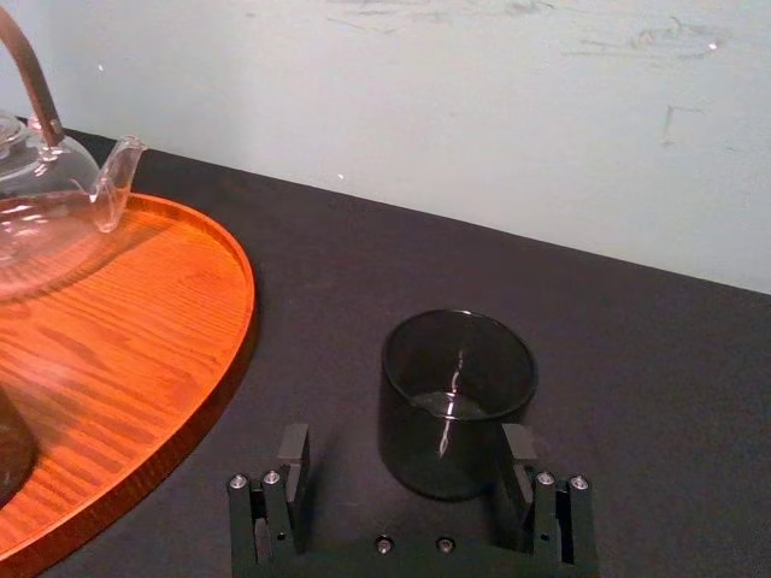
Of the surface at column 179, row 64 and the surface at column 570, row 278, the surface at column 179, row 64 is higher.
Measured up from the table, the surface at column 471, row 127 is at 8.0cm.
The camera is 20.1cm above the table.
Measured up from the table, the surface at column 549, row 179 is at 5.1cm.
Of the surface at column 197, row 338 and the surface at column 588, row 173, the surface at column 588, row 173 is higher.
